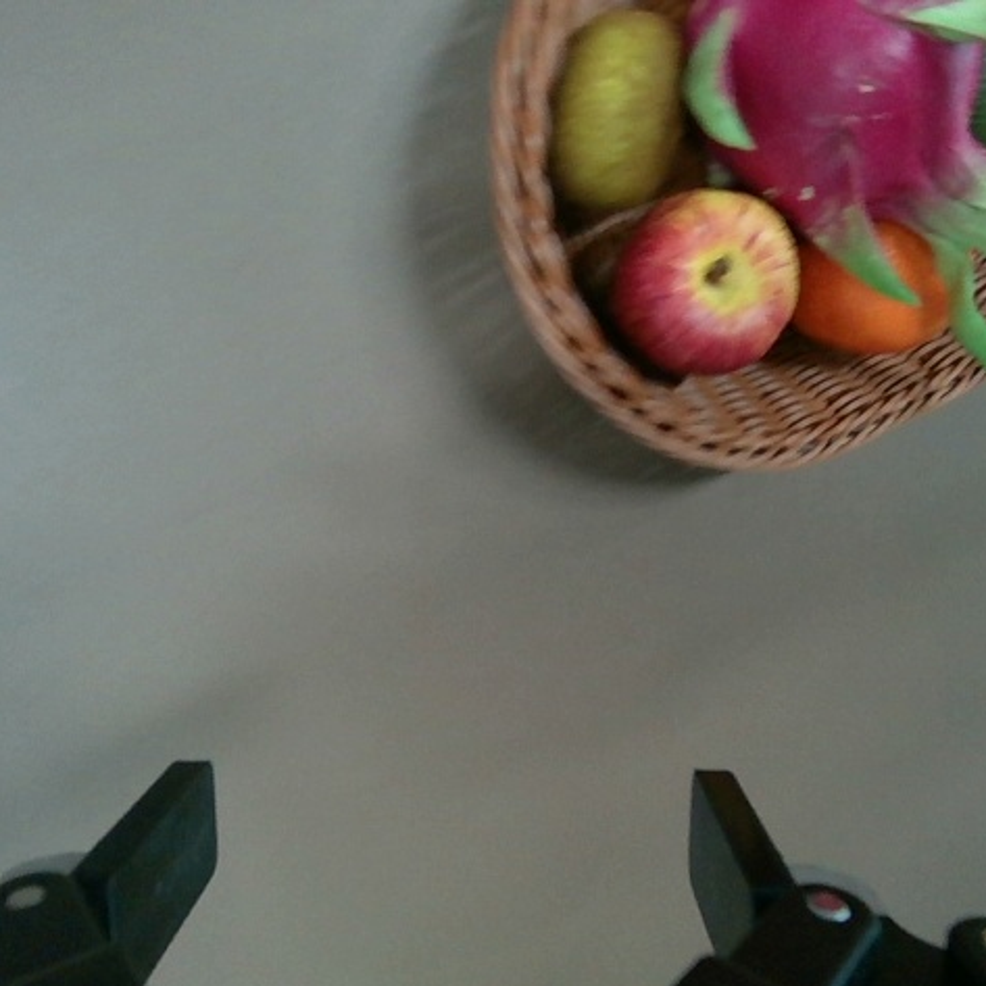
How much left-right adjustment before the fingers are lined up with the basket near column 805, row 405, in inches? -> right 5.6
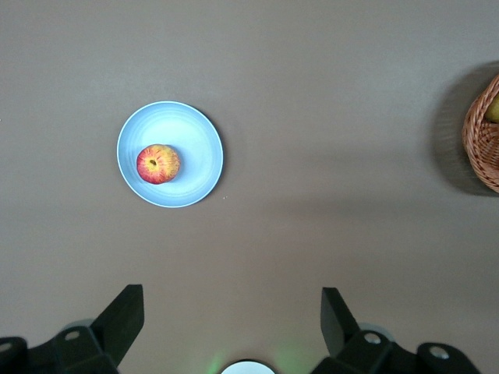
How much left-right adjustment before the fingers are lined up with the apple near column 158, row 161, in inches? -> left 6.0
